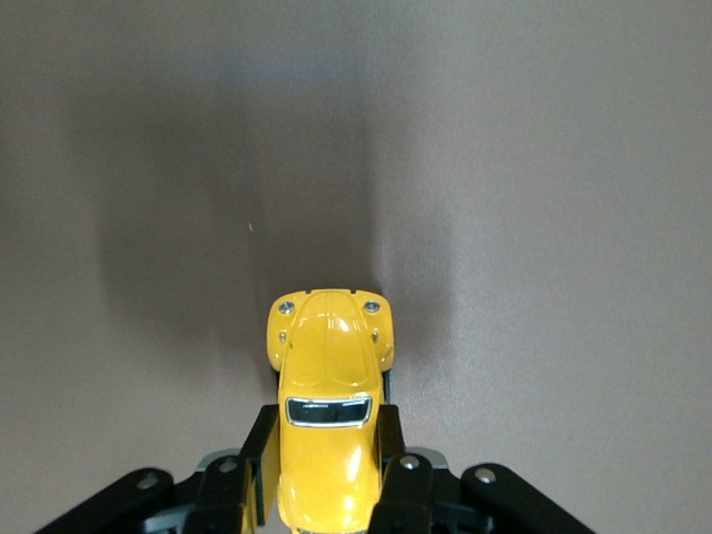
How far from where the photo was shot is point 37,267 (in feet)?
0.563

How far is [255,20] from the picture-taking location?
15.7 centimetres

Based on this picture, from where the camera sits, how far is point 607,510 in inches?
7.39

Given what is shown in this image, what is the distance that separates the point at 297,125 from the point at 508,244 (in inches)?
3.71

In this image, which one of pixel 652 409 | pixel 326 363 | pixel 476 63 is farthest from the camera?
pixel 652 409

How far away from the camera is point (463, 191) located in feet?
0.549

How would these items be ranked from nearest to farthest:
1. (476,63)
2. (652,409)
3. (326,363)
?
(326,363) < (476,63) < (652,409)

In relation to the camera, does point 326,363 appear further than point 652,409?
No

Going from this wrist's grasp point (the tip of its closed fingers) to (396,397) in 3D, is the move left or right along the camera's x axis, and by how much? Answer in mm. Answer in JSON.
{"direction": "right", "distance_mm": 27}

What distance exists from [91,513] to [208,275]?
93 mm

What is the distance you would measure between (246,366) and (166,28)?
5.24 inches

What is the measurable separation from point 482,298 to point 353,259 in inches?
2.14

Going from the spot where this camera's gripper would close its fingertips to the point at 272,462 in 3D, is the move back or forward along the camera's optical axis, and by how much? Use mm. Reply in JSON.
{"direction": "back", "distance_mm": 27}

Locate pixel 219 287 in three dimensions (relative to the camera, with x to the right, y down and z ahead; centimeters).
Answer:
(-5.6, 0.8, 17.3)

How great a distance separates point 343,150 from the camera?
16.5cm

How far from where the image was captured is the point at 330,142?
0.540 feet

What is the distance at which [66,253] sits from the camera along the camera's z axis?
171mm

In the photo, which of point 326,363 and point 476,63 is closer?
point 326,363

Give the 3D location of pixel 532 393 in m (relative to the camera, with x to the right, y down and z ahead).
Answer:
(0.073, 0.052, 0.180)

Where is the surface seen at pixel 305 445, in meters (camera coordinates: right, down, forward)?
(-0.017, 0.055, 0.134)

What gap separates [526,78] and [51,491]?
26.0 cm

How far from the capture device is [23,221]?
0.169m

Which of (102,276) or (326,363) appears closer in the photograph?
(326,363)

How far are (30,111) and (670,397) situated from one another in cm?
28.1

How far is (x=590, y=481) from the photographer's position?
0.610 feet

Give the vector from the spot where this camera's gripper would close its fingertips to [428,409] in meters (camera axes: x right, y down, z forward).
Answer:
(0.040, 0.000, 0.017)

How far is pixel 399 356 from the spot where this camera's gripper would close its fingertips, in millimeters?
39
